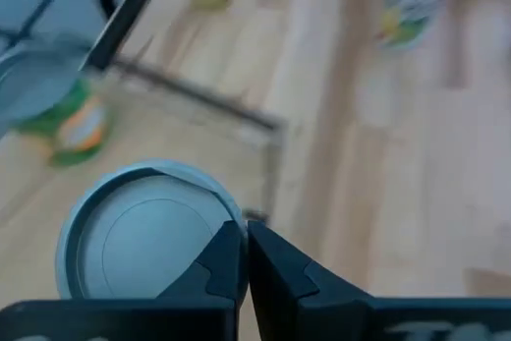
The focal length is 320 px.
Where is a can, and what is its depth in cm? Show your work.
Pixel: (34, 92)
Edge pixels: (25, 133), (84, 56)
Size in the image = sqrt((84 - 25)^2 + (133 - 56)^2) = 97 px
True size ≈ 6.0 cm
Depth = focal length * true size / size in the image = 320 * 6.0 / 97 = 19.8 cm
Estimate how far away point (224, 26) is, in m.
0.489
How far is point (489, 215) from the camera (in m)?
0.323
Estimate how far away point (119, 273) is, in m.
0.105
